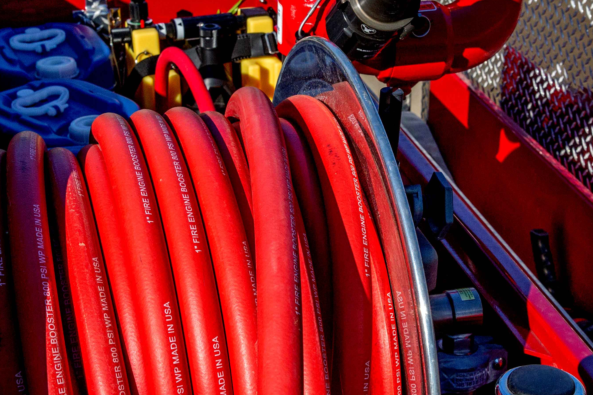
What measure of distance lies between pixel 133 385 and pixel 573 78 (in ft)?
5.87

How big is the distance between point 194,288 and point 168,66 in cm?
176

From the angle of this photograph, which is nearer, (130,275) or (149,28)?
(130,275)

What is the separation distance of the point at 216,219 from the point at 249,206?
134mm

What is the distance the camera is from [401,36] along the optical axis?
2.26 meters

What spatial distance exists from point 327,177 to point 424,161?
754mm

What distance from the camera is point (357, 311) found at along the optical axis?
1433 millimetres

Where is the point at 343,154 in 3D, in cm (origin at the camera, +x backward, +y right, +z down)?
(-156, 8, -7)

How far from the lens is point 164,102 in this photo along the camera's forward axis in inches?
114

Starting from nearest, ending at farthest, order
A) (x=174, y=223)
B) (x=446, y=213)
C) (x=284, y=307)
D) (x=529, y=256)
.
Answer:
(x=284, y=307) → (x=174, y=223) → (x=446, y=213) → (x=529, y=256)

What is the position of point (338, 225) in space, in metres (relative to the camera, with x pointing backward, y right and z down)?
(-1.50, 0.07, 0.04)

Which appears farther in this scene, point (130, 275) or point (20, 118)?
point (20, 118)

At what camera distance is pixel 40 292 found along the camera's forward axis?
54.5 inches

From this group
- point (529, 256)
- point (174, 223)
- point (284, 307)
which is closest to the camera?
point (284, 307)

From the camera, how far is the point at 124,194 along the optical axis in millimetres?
1468

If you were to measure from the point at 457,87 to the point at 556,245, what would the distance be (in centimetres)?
79

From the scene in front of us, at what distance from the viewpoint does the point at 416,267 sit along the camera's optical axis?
4.41ft

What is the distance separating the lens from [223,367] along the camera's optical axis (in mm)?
1354

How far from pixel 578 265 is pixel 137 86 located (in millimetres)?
1486

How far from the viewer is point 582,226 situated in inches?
99.5

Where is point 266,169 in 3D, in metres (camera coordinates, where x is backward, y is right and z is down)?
(-1.35, -0.04, -0.04)

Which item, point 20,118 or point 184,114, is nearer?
point 184,114

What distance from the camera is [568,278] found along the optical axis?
262cm
